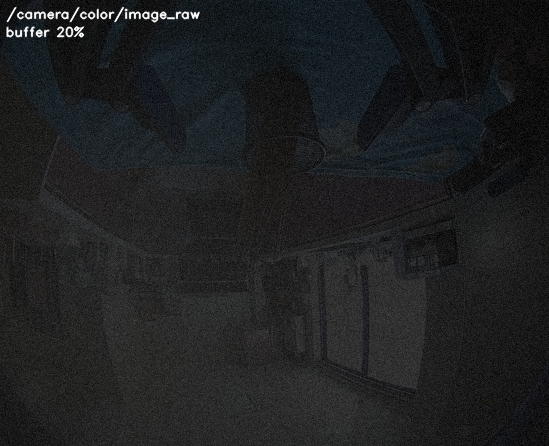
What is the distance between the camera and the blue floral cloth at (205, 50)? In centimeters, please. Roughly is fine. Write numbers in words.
sixteen centimetres

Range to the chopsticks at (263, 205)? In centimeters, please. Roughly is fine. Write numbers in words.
twenty-five centimetres

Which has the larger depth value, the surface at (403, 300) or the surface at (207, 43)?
the surface at (403, 300)

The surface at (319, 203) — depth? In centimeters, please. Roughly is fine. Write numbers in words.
one hundred thirty-eight centimetres

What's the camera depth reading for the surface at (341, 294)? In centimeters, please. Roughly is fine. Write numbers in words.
two hundred nine centimetres

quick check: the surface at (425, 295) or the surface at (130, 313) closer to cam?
the surface at (425, 295)

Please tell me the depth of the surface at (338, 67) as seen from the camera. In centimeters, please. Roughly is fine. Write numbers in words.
twenty centimetres

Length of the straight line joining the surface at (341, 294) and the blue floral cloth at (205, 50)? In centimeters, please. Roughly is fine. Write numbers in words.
two hundred thirty-seven centimetres

